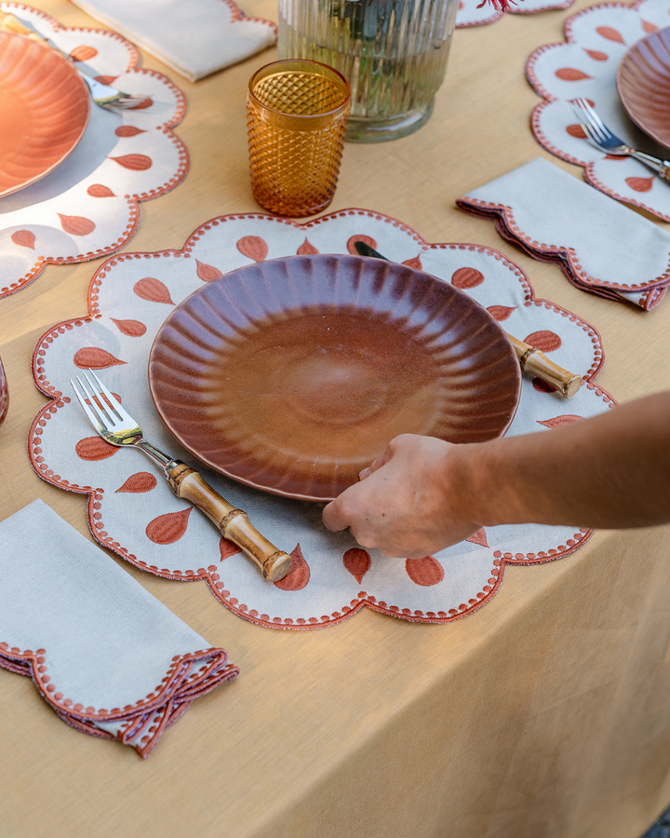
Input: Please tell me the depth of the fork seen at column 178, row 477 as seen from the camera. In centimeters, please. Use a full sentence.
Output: The range from the camera to the fork seen at column 178, row 477 is 79.5 cm.
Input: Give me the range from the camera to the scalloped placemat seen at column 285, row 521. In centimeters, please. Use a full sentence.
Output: Along the camera's viewing axis, the scalloped placemat seen at column 285, row 521 is 79.6 cm out.
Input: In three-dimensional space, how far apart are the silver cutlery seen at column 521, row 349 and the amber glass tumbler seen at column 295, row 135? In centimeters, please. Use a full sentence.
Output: The straight-line distance between the silver cutlery seen at column 521, row 349 and the amber glass tumbler seen at column 295, row 135 is 24.0 cm.
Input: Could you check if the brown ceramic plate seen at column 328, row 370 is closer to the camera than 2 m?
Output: yes
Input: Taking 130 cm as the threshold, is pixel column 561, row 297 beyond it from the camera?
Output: no
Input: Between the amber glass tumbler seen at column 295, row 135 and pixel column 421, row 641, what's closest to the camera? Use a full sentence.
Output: From the camera's viewpoint, the closer of the amber glass tumbler seen at column 295, row 135 and pixel column 421, row 641 is pixel column 421, row 641.
